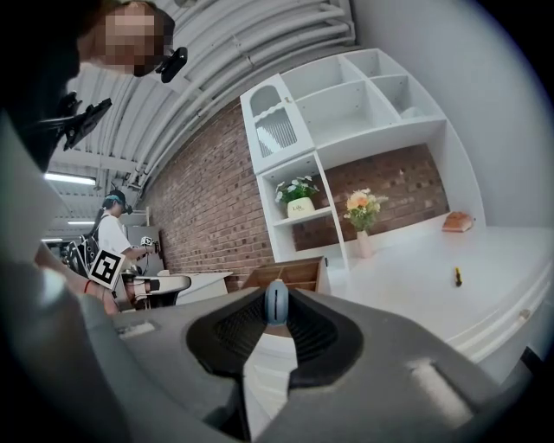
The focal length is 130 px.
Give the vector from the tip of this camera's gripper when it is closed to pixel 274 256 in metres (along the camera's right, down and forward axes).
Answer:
(-0.009, 0.101, 0.460)

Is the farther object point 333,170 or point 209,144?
point 209,144

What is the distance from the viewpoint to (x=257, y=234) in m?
0.97

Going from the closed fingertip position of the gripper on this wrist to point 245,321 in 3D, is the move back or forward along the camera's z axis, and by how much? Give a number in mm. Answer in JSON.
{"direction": "back", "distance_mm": 32}

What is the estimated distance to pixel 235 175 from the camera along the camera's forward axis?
1.07m

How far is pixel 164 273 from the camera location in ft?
3.29

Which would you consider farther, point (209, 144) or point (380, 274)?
point (209, 144)

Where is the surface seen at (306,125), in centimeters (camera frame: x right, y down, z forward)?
(17.8, -60.5, 69.4)

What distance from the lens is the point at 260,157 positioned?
1.929 feet

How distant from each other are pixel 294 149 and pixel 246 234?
72.4 centimetres

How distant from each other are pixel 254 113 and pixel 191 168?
3.861ft

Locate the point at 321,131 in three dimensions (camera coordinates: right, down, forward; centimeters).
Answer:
(27.1, -57.0, 69.8)

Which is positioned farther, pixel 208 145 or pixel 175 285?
pixel 208 145

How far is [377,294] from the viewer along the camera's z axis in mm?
251

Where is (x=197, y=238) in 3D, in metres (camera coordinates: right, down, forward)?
(-0.864, 0.177, 1.264)

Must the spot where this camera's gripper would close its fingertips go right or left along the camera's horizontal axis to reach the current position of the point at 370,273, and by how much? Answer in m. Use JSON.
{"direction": "right", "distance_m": 0.318}

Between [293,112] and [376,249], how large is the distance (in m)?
0.80

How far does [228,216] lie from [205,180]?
20.63 inches

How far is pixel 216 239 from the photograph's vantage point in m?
1.14

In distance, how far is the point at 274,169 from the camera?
0.57 metres

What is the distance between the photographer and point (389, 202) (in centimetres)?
62.2

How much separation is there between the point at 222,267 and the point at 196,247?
1.431 ft

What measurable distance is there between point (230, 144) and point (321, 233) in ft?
3.74

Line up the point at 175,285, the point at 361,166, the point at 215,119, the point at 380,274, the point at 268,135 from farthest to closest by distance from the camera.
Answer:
the point at 215,119 → the point at 361,166 → the point at 268,135 → the point at 380,274 → the point at 175,285

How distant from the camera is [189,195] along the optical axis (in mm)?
1346

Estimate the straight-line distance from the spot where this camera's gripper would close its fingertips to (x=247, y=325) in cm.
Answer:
3.9

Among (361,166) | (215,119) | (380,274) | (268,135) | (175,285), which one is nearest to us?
(175,285)
